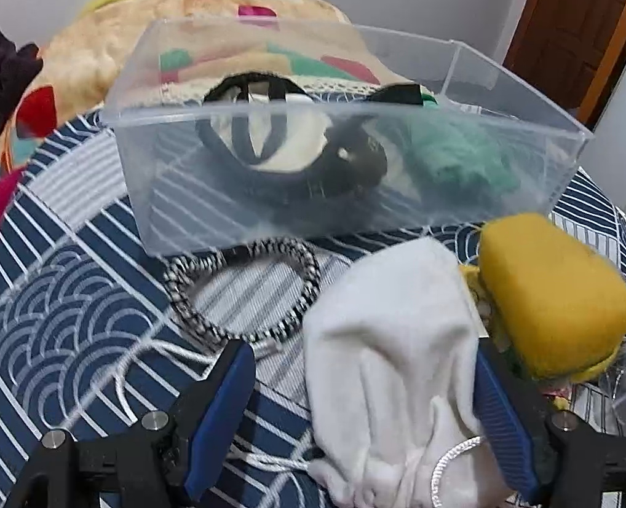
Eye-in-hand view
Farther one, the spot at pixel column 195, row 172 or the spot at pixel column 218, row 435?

The spot at pixel column 195, row 172.

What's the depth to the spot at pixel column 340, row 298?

11.5 centimeters.

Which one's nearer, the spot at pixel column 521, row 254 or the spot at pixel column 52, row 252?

The spot at pixel column 521, row 254.

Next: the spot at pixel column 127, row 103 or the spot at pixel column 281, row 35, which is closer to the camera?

The spot at pixel column 127, row 103.

